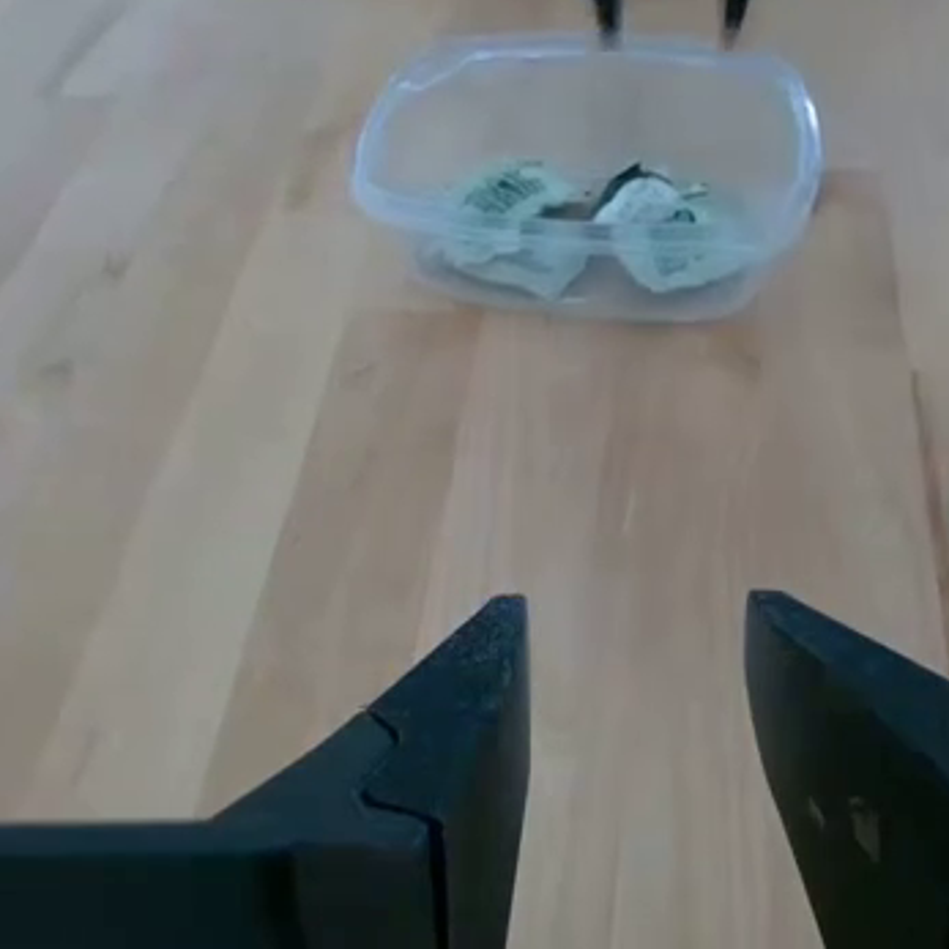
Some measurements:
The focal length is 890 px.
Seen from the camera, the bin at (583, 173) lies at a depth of 33 cm.
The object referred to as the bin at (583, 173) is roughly 14 cm long.
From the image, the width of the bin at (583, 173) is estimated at 10 cm.
